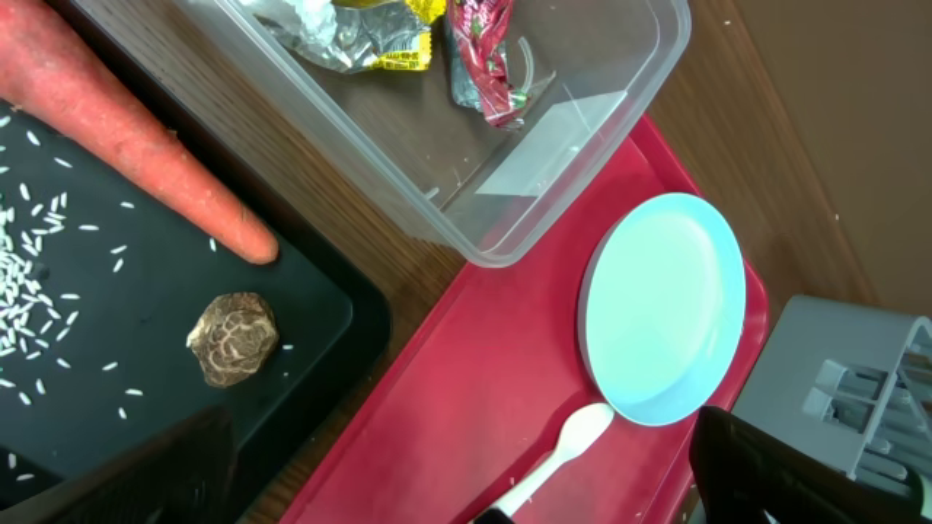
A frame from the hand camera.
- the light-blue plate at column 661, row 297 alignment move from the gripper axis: right by 162 millimeters, then down by 126 millimeters
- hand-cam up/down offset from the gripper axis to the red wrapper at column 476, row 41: up by 68 millimeters
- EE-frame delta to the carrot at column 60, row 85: left by 154 millimeters, then up by 55 millimeters, then forward by 118 millimeters
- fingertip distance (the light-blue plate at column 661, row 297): 339 millimeters
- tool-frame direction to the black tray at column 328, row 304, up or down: down
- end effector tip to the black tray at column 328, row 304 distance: 188 millimeters
